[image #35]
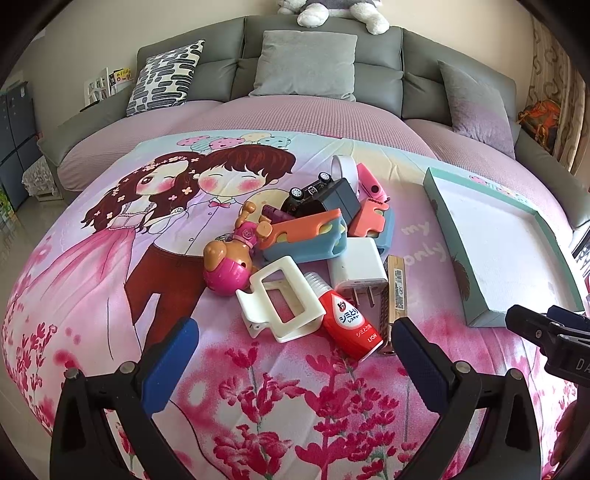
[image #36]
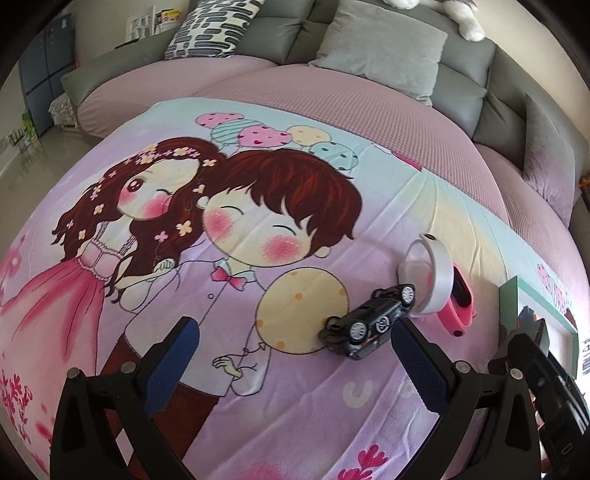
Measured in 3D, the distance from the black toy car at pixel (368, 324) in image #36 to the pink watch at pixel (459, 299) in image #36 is 108 mm.
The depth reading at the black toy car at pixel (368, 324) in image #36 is 121 mm.
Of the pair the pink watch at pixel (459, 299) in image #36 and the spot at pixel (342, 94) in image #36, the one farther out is the spot at pixel (342, 94) in image #36.
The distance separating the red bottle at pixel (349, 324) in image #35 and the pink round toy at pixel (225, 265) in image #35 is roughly 90 mm.
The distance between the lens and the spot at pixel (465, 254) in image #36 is 194 mm.
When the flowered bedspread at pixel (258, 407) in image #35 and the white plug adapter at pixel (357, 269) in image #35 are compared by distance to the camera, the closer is the flowered bedspread.
